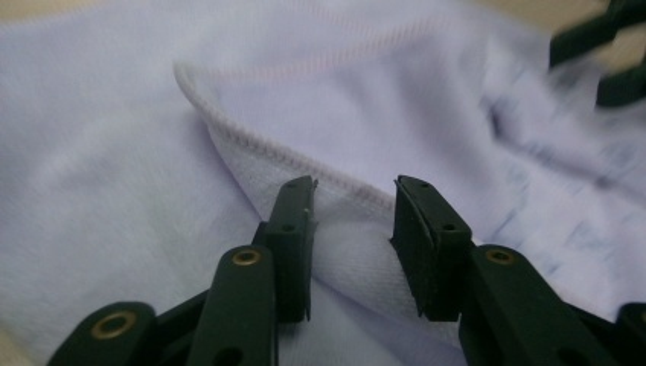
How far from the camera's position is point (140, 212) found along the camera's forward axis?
0.374 feet

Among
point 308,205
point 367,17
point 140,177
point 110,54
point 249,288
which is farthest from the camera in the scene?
point 367,17

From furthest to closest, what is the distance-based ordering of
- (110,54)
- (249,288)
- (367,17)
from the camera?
1. (367,17)
2. (110,54)
3. (249,288)

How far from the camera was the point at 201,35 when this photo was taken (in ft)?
0.614

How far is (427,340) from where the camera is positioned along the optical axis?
0.320 feet

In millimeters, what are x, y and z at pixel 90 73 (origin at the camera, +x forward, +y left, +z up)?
(155, 110, 52)

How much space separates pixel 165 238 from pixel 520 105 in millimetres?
223

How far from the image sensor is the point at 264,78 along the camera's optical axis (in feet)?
0.586

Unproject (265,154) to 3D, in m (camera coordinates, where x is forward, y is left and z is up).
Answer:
(0.129, 0.022, 0.011)

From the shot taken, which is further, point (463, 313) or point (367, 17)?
point (367, 17)

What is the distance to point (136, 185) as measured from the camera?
0.397 ft

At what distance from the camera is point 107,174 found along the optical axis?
12.0 cm

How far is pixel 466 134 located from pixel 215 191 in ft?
0.447

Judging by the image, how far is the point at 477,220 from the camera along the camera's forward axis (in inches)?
6.50

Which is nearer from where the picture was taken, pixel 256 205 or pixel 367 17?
pixel 256 205

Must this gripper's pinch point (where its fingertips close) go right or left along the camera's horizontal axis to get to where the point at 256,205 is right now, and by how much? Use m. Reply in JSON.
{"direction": "left", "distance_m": 0.035}

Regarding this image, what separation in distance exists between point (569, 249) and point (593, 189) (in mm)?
53

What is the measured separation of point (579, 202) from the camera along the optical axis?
0.187 meters

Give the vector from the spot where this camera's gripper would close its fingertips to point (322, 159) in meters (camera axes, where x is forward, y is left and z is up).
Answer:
(0.048, 0.010, 0.019)

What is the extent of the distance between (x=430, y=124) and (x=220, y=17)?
0.458 ft

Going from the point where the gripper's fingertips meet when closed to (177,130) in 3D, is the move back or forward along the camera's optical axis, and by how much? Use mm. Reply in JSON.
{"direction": "forward", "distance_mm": 32}

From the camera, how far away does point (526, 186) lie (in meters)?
0.181

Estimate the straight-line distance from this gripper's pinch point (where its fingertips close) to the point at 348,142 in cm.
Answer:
6.4

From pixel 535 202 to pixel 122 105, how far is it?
0.696 ft

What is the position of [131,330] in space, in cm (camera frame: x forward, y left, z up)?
(5.4, 3.2, -2.4)

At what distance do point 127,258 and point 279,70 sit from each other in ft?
0.410
